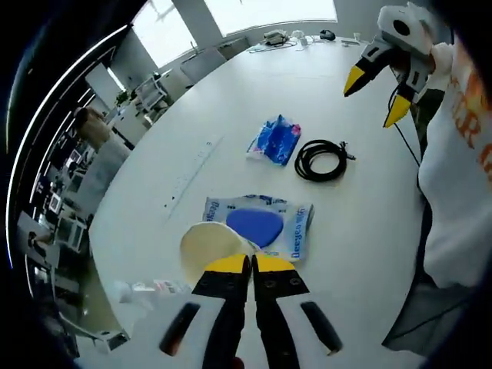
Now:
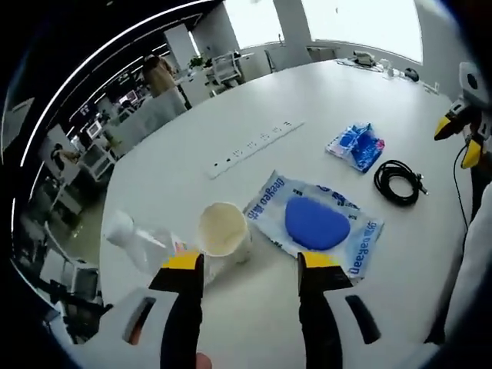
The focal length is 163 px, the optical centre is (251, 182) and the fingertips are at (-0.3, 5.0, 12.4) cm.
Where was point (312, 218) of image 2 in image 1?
[248, 225]
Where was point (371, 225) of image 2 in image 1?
[301, 212]
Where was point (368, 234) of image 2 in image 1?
[300, 220]
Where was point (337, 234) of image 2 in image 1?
[272, 230]
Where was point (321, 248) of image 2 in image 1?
[262, 246]
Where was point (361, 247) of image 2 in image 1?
[296, 234]
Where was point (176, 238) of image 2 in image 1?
[158, 280]
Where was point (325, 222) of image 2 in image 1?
[259, 223]
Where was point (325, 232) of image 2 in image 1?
[262, 232]
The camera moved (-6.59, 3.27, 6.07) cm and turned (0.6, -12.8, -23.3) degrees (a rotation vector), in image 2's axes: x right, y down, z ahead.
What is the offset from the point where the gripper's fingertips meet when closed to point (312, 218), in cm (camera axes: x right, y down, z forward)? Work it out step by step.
In image 1: (248, 225)
Lens distortion: too large to triangulate
Depth ≈ 23.3 cm
Right of the camera ≈ 9.4 cm
Down from the camera ≈ 5.5 cm
From the fingertips = (right, down, depth) − fingertips = (9.4, 5.5, 23.3) − (-0.3, 5.0, 12.4) = (9.7, 0.5, 10.9) cm
Between the fingers? no
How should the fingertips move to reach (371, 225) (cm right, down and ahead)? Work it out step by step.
In image 1: (301, 212)
Lens distortion: too large to triangulate
Depth ≈ 19.0 cm
Right of the camera ≈ 18.3 cm
Down from the camera ≈ 6.5 cm
From the fingertips = (right, down, depth) − fingertips = (18.3, 6.5, 19.0) − (-0.3, 5.0, 12.4) = (18.6, 1.5, 6.6) cm
Between the fingers? no
